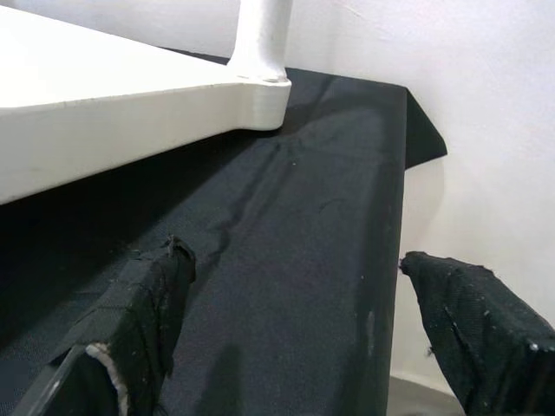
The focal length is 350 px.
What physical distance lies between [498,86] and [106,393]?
533mm

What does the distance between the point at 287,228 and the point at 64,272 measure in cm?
13.4

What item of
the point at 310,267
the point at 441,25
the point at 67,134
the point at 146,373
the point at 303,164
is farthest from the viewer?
the point at 441,25

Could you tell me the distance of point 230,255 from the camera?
0.704 ft

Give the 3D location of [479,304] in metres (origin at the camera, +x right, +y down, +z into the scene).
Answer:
(0.041, 0.020, 0.072)

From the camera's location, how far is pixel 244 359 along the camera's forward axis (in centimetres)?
16.4

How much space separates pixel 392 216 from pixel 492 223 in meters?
0.376

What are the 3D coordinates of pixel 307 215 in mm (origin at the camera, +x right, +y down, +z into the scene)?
(19, 5, 251)

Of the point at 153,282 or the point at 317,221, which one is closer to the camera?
the point at 153,282

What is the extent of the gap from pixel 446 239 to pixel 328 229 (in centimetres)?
41.7

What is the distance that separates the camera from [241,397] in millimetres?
150

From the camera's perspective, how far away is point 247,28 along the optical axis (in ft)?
1.003

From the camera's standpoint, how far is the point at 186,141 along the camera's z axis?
24.6 centimetres

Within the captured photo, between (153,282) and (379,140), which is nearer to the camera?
(153,282)

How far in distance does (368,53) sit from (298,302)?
40.8cm

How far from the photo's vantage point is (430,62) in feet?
1.513

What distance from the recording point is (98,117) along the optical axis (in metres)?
0.166

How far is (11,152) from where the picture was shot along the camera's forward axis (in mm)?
133

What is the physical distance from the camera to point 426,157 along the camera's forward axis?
1.648ft

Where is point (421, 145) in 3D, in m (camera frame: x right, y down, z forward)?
(0.199, -0.090, 0.495)

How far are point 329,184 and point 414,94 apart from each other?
0.933 feet

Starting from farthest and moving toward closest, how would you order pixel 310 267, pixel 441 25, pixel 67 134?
pixel 441 25 > pixel 310 267 > pixel 67 134

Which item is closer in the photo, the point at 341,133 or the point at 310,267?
the point at 310,267
